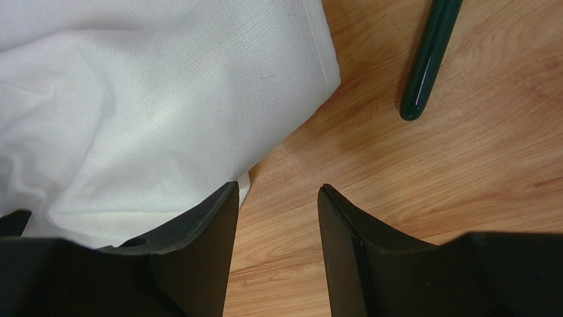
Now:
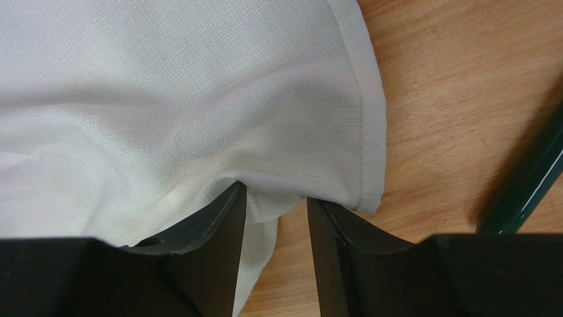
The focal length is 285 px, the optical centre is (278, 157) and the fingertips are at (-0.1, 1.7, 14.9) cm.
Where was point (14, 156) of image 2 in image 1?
[35, 97]
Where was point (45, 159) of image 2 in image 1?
[58, 94]
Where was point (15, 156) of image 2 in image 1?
[36, 97]
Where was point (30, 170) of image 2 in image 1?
[47, 108]
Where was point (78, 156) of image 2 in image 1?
[84, 87]
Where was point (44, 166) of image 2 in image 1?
[57, 101]
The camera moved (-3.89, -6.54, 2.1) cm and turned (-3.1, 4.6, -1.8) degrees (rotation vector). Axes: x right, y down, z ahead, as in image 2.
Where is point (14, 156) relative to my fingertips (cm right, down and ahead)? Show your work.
In image 1: (35, 97)
Lens distortion: small
With the camera's turn undone = (35, 97) rotated by (3.1, -4.6, 1.8) degrees = (-9, 67)
Shift in y = 67 − 156 = -89 px
Pixels from centre = 67 − 157 = -90 px
Depth = (focal length × move down − pixels from centre × move ahead) ÷ shift = (285 × (-6.54) − (-90) × 2.1) ÷ (-89) = (-1863.9 − (-189)) ÷ (-89) = -1674.9 ÷ (-89) = 18.8 cm
Right of the camera ≈ -17.6 cm
Down from the camera ≈ 0.0 cm
Offset = (right, down, depth) − fingertips = (-17.6, 0.0, 18.8) − (-0.1, 1.7, 14.9) = (-17.5, -1.7, 3.9) cm
If I closed now, would that point be between the fingertips? no
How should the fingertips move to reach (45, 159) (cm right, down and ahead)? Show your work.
In image 1: (58, 94)
Lens distortion: small
With the camera's turn undone = (58, 94) rotated by (3.1, -4.6, 1.8) degrees = (18, 65)
Shift in y = 65 − 159 = -94 px
Pixels from centre = 65 − 157 = -92 px
Depth = (focal length × move down − pixels from centre × move ahead) ÷ shift = (285 × (-6.54) − (-92) × 2.1) ÷ (-94) = (-1863.9 − (-193.2)) ÷ (-94) = -1670.7 ÷ (-94) = 17.8 cm
Right of the camera ≈ -14.8 cm
Down from the camera ≈ 0.1 cm
Offset = (right, down, depth) − fingertips = (-14.8, 0.1, 17.8) − (-0.1, 1.7, 14.9) = (-14.7, -1.6, 2.9) cm
If I closed now, would that point be between the fingertips? no
